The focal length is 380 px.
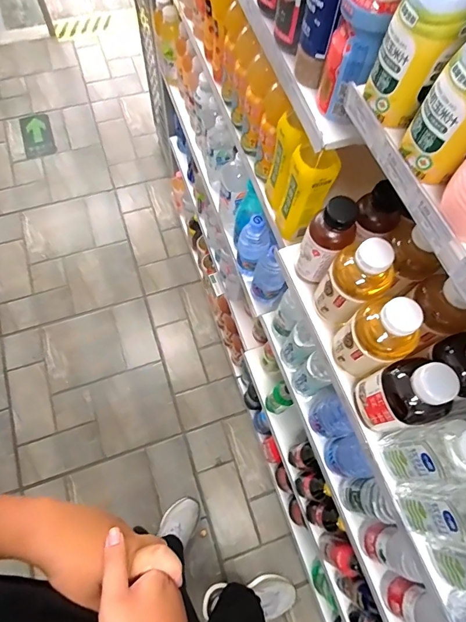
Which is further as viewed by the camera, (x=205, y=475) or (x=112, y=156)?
(x=112, y=156)

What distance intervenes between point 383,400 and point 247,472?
111.4cm

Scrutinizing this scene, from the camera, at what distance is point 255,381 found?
1.110 m

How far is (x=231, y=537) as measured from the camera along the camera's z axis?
1.365m

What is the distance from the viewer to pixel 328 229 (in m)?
0.488

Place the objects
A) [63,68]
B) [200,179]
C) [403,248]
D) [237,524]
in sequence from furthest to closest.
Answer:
[63,68]
[237,524]
[200,179]
[403,248]

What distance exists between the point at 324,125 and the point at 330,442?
0.558m

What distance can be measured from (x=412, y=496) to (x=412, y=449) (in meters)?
0.061

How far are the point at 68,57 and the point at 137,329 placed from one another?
1688mm

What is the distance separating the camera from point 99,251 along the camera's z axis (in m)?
1.734

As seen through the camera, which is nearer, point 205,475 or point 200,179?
point 200,179

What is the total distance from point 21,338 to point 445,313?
1.594 m

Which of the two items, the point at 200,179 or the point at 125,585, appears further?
the point at 200,179

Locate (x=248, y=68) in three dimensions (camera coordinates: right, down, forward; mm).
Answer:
(26, -397, 629)

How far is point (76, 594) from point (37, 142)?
2.143m

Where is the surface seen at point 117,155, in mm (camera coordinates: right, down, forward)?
(-589, -793, 1955)

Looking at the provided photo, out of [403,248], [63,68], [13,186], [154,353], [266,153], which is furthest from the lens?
[63,68]

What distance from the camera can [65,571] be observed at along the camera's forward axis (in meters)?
0.371

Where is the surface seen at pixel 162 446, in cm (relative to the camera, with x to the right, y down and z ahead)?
(-26.8, 51.4, 145.2)

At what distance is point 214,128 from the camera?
0.910 meters

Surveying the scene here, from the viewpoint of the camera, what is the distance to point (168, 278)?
5.578 ft

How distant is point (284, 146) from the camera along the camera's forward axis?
0.564 metres

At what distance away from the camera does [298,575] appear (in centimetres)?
132.5
